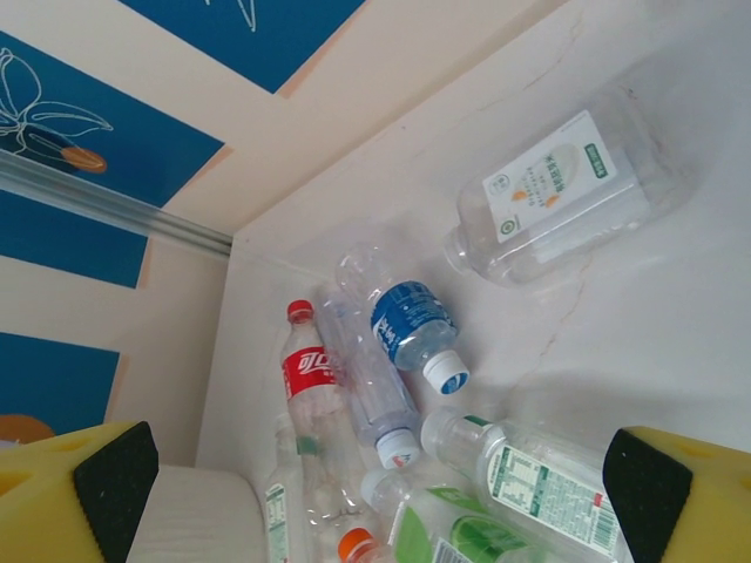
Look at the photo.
Of the green-white label @ column 538, row 492 and the bottle @ column 413, row 327, the lower depth value goes to the green-white label.
Straight-line distance, the green-white label @ column 538, row 492 to the bottle @ column 413, row 327: 5.9in.
Side to side, the width of the bottle @ column 413, row 327 is about 2.3in.
